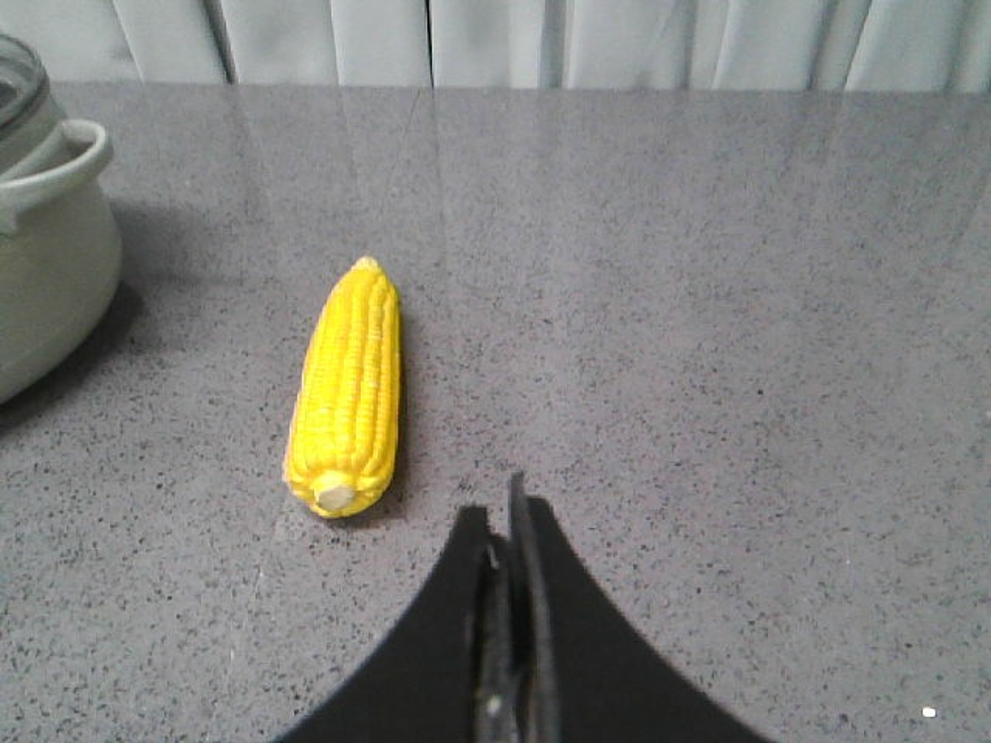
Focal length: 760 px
Please say distance from gripper finger tip until the corn. I need it in cm. 22.5
